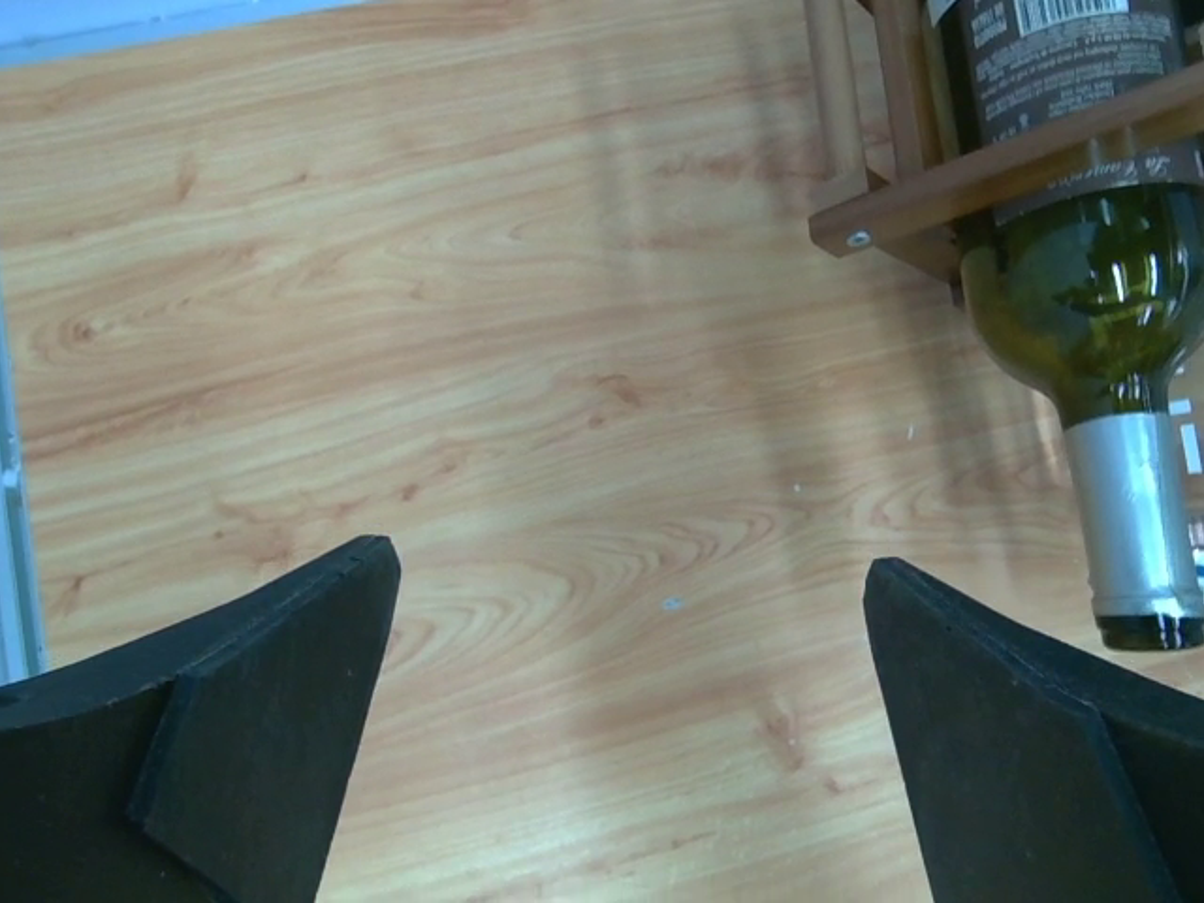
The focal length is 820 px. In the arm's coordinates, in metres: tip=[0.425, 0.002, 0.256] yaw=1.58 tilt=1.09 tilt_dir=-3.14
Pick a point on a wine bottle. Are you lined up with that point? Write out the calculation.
Wine bottle: at (1095, 262)
Going straight down, the gripper lands at: (623, 610)
Offset right in the picture ~ 0.134 m
Offset up in the picture ~ 0.095 m
Picture right, in the arm's axes = (cos(yaw), sin(yaw)) = (cos(1.58), sin(1.58)) = (-0.009, 1.000)
Picture up, in the arm's axes = (-sin(yaw), cos(yaw)) = (-1.000, -0.009)
Move = offset right * picture right + offset up * picture up = 0.134 * (-0.009, 1.000) + 0.095 * (-1.000, -0.009) = (-0.096, 0.133) m
Goal = tip + move = (0.425, 0.002) + (-0.096, 0.133) = (0.329, 0.135) m
Length of the move = sqrt((-0.096)**2 + 0.133**2) = 0.164 m
Lined up (within 0.02 m)? 0.164 >= 0.02, so no
